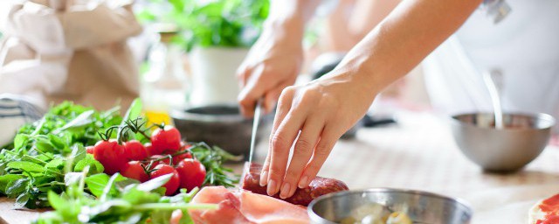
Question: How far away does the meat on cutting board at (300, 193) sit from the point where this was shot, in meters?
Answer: 1.199 m

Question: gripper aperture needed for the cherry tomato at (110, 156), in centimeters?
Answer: 3.4 cm

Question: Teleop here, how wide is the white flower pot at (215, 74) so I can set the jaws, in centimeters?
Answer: 12.2 cm

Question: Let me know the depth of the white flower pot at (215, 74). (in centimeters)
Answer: 197.3 cm

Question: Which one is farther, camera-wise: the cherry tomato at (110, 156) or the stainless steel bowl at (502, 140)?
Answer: the stainless steel bowl

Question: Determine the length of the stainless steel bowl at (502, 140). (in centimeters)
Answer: 14.4 cm

